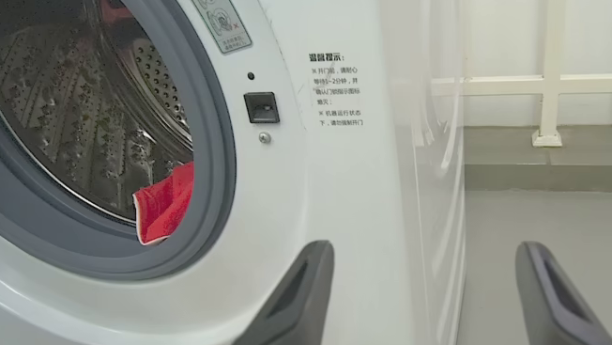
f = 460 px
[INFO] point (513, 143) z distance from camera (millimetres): 1185
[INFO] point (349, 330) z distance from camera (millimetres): 387
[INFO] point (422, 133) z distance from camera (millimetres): 374
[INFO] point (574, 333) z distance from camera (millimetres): 69
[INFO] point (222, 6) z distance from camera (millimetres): 324
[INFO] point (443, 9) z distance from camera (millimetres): 476
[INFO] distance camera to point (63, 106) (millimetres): 748
